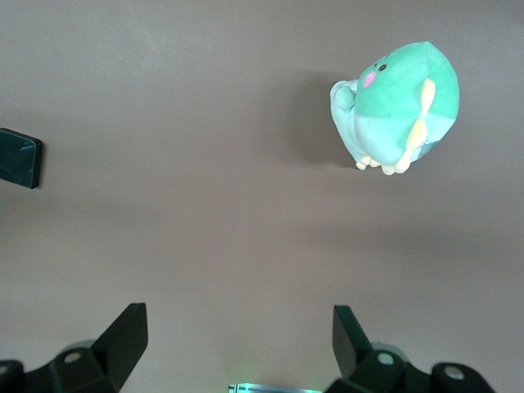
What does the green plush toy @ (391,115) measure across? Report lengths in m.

About 0.108 metres.

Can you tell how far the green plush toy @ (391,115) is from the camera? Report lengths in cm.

It's about 31.5 centimetres away.

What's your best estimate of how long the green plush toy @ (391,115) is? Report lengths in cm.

Probably 16.0 centimetres.

